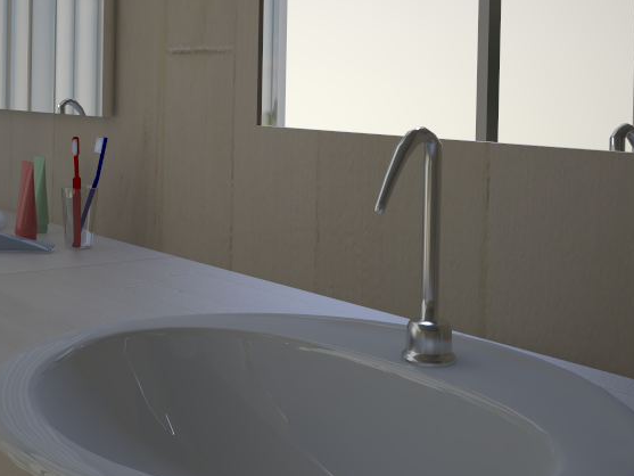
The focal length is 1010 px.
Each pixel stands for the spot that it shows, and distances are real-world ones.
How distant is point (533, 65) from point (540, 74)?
0.01 m

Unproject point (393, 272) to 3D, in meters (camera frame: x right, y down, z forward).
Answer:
(0.09, 0.04, 1.20)

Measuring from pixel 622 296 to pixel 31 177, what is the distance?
3.15ft

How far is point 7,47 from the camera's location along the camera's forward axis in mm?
1889

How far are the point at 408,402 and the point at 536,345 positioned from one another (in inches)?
7.4

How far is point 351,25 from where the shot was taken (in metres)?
1.22

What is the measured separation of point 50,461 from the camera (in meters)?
0.68

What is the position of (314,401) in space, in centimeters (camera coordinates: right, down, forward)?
(0, 16, 101)

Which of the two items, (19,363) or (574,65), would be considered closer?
(19,363)

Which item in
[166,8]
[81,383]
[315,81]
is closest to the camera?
[81,383]

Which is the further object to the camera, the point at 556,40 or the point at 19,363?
the point at 556,40

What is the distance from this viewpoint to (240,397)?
105cm

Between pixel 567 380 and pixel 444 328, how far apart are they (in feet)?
0.37

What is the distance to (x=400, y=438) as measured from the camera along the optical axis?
95 centimetres

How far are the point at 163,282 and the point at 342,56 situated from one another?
1.25 feet

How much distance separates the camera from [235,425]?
1.04 metres

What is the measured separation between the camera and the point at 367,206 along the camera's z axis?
122cm

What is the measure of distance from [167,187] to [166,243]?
0.28 feet

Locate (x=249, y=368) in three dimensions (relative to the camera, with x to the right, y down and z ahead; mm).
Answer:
(-69, 131, 1050)

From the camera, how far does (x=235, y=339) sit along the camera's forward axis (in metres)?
1.05

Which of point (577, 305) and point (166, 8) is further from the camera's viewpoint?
point (166, 8)

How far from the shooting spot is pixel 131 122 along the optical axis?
63.3 inches

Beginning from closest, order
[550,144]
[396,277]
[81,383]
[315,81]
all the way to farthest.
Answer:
[81,383] → [550,144] → [396,277] → [315,81]
